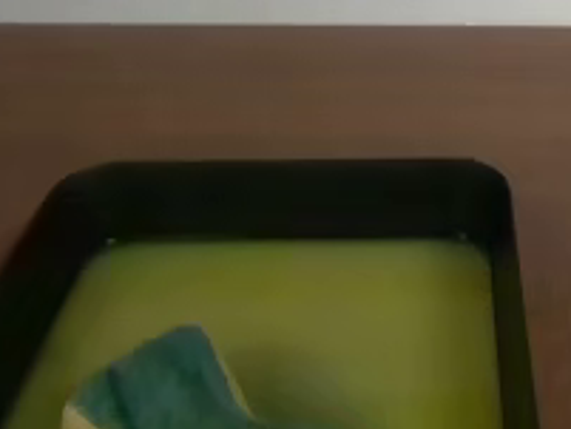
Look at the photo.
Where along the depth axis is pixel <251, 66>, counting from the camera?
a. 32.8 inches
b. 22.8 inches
b
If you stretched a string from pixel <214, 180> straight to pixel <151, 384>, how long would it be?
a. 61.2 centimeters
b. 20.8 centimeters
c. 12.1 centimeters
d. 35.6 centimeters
c
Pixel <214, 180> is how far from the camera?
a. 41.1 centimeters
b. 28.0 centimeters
a
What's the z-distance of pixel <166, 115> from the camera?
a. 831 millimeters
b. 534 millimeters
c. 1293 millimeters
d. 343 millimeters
b
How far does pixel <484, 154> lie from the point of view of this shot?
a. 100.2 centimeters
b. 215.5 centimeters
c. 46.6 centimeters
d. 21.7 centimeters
c
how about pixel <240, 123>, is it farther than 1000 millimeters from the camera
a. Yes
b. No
b
